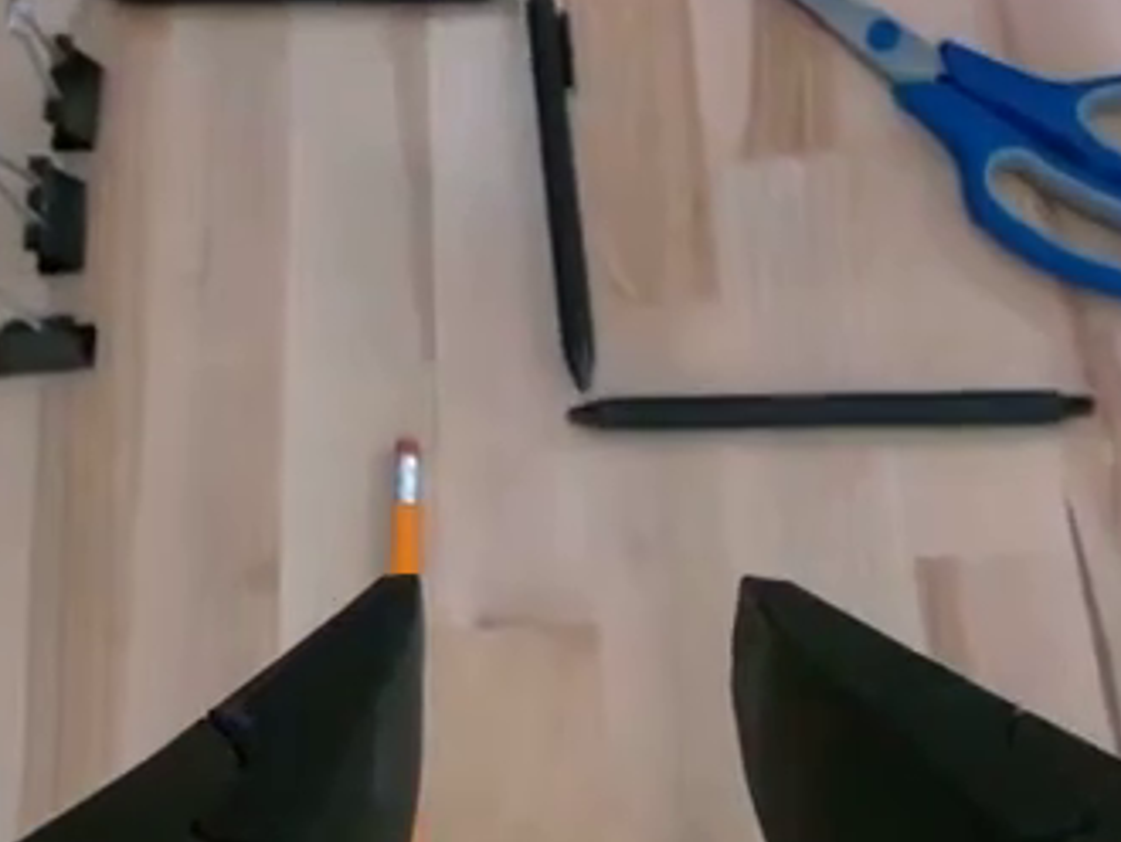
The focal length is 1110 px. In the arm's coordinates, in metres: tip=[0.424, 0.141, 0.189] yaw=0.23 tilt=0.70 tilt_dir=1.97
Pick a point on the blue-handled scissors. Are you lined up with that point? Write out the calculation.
Blue-handled scissors: pixel (1010, 120)
Where the gripper would land if it went straight down: (641, 752)
Gap right in the image ≈ 0.119 m
Gap up in the image ≈ 0.183 m
Image right, in the arm's axes = (cos(yaw), sin(yaw)) = (cos(0.23), sin(0.23)) = (0.974, 0.228)
Image up, in the arm's axes = (-sin(yaw), cos(yaw)) = (-0.228, 0.974)
Move = gap right * image right + gap up * image up = 0.119 * (0.974, 0.228) + 0.183 * (-0.228, 0.974) = (0.074, 0.205) m
Target = tip + move = (0.424, 0.141) + (0.074, 0.205) = (0.498, 0.346) m
Distance to move = sqrt(0.074^2 + 0.205^2) = 0.218 m
Lined up (within 0.02 m)? 0.218 >= 0.02, so no
